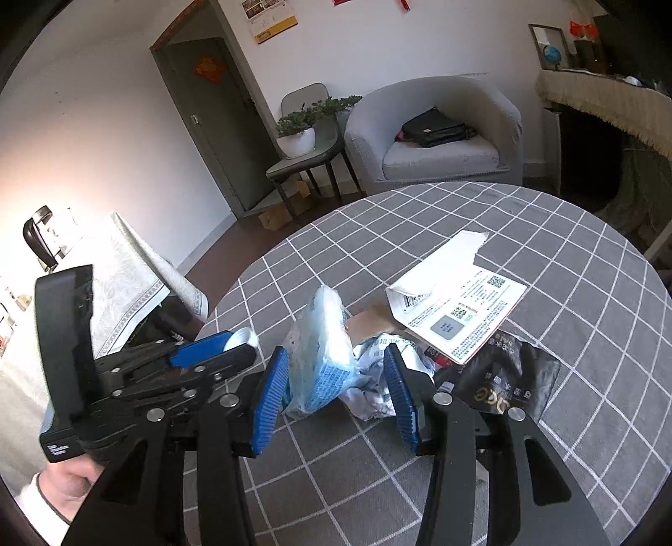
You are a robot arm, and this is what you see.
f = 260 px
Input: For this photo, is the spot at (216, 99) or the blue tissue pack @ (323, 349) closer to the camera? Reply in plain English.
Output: Depth-wise, of the spot at (216, 99) and the blue tissue pack @ (323, 349), the nearer is the blue tissue pack @ (323, 349).
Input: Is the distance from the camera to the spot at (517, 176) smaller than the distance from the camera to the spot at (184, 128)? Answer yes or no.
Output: Yes
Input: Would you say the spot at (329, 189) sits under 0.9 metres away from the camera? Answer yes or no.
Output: No
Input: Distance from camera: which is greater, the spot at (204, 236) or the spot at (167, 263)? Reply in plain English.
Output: Measured from the camera, the farther of the spot at (204, 236) and the spot at (167, 263) is the spot at (204, 236).
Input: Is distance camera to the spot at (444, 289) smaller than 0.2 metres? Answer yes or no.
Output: Yes
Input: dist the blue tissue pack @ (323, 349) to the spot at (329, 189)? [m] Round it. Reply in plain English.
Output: The straight-line distance between the blue tissue pack @ (323, 349) and the spot at (329, 189) is 1.8 metres.
